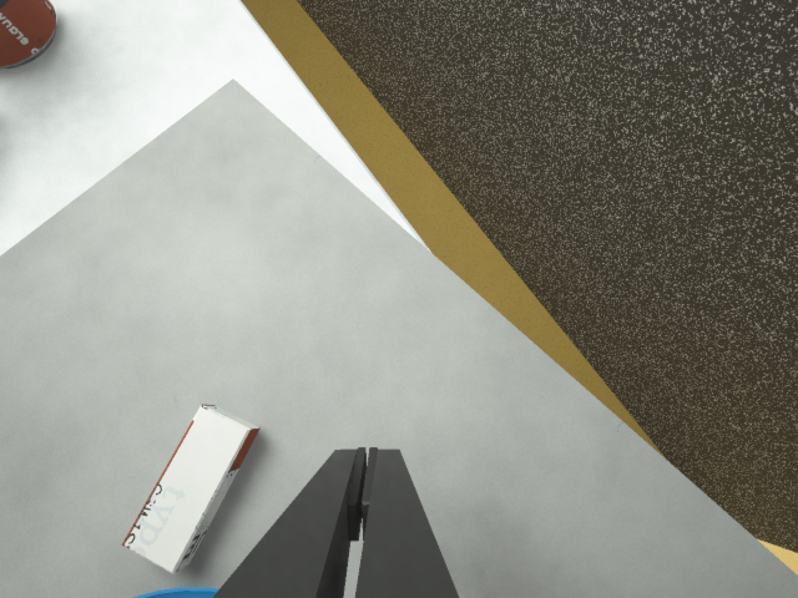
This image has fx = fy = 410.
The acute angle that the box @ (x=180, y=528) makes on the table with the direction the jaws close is 65 degrees.
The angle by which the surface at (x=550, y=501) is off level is 0 degrees.
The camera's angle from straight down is 16 degrees.
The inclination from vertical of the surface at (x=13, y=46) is 0 degrees.
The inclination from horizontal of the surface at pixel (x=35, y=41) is 90 degrees.
